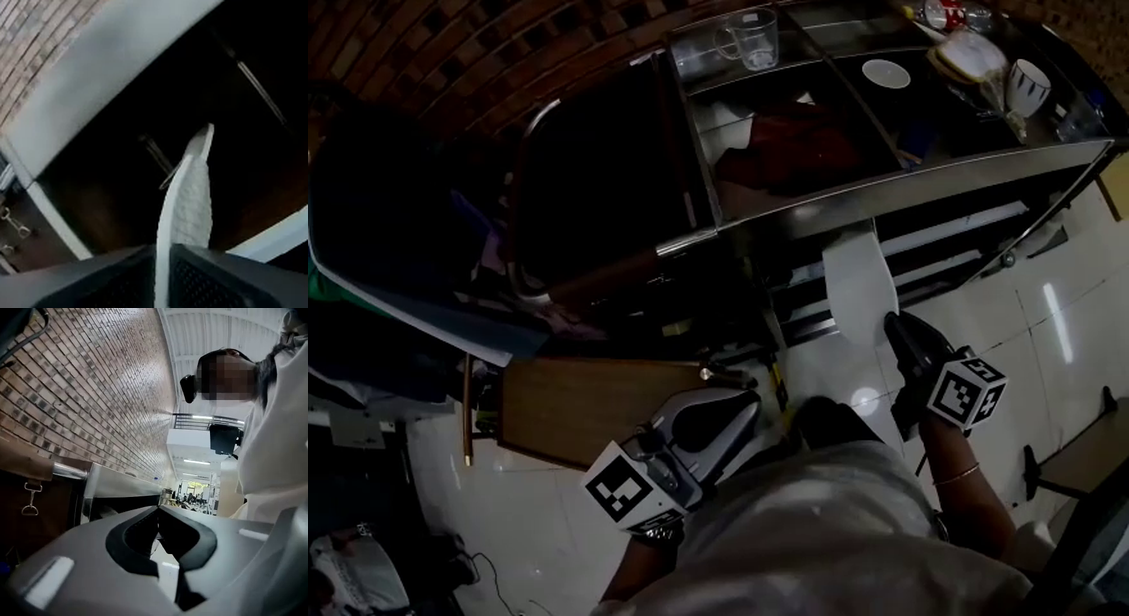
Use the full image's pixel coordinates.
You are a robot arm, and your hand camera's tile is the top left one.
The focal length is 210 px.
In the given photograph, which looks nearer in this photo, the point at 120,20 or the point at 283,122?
the point at 120,20

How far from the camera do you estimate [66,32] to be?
2.394 feet

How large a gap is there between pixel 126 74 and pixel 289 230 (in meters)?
0.237

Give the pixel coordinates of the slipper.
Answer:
(187, 211)

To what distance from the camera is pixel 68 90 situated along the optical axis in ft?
0.723

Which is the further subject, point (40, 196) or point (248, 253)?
point (40, 196)

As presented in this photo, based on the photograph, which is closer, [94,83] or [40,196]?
[94,83]

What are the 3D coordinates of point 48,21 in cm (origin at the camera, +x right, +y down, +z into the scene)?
(-44.3, -53.7, 73.9)

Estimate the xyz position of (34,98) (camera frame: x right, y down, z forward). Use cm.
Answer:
(-14.6, -6.6, 23.6)

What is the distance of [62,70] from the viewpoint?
0.216 m

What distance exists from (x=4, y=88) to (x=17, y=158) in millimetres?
872

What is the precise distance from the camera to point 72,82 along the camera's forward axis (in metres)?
0.216

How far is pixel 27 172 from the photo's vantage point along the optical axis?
0.879ft

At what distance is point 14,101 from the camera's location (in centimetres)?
88.5

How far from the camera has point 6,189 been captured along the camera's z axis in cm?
30.9

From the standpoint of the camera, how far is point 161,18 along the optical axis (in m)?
0.175

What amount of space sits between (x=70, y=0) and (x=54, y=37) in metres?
0.159

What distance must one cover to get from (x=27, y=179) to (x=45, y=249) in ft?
0.510
